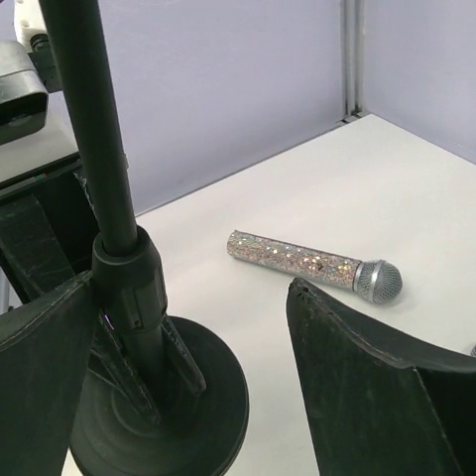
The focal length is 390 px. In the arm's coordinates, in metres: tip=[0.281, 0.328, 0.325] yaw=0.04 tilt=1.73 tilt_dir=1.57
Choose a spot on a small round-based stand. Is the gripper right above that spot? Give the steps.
Small round-based stand: pixel (180, 369)
Going straight down, the gripper lands at: (240, 411)
Gap right in the picture ≈ -0.022 m
Gap up in the picture ≈ 0.003 m
Picture right, in the arm's axes = (cos(yaw), sin(yaw)) = (cos(0.04), sin(0.04)) = (0.999, 0.040)
Picture up, in the arm's axes = (-sin(yaw), cos(yaw)) = (-0.040, 0.999)
Move = gap right × picture right + gap up × picture up = -0.022 × (0.999, 0.040) + 0.003 × (-0.040, 0.999) = (-0.022, 0.002) m
Goal = tip + move = (0.281, 0.328) + (-0.022, 0.002) = (0.259, 0.330) m
Length of the move = √((-0.022)² + 0.002²) = 0.022 m
Lined up (within 0.02 m)? 0.022 ≥ 0.02, so no
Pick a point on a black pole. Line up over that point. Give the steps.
Black pole: pixel (72, 20)
Going straight down, the gripper lands at: (240, 411)
Gap right in the picture ≈ 0.000 m
Gap up in the picture ≈ -0.014 m (measured parallel to the ground, though from here the point appears above the landing spot)
Picture right, in the arm's axes = (cos(yaw), sin(yaw)) = (cos(0.04), sin(0.04)) = (0.999, 0.040)
Picture up, in the arm's axes = (-sin(yaw), cos(yaw)) = (-0.040, 0.999)
Move = gap right × picture right + gap up × picture up = 0.000 × (0.999, 0.040) + (-0.014) × (-0.040, 0.999) = (0.001, -0.014) m
Goal = tip + move = (0.281, 0.328) + (0.001, -0.014) = (0.282, 0.314) m
Length of the move = √(0.001² + (-0.014)²) = 0.014 m
Lined up already (within 0.02 m)? 0.014 < 0.02, so yes
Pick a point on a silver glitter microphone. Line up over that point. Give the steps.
Silver glitter microphone: pixel (374, 280)
Going straight down, the gripper lands at: (240, 411)
Gap right in the picture ≈ 0.143 m
Gap up in the picture ≈ 0.200 m
Picture right, in the arm's axes = (cos(yaw), sin(yaw)) = (cos(0.04), sin(0.04)) = (0.999, 0.040)
Picture up, in the arm's axes = (-sin(yaw), cos(yaw)) = (-0.040, 0.999)
Move = gap right × picture right + gap up × picture up = 0.143 × (0.999, 0.040) + 0.200 × (-0.040, 0.999) = (0.135, 0.206) m
Goal = tip + move = (0.281, 0.328) + (0.135, 0.206) = (0.416, 0.534) m
Length of the move = √(0.135² + 0.206²) = 0.246 m
Lined up already (within 0.02 m)? 0.246 ≥ 0.02, so no
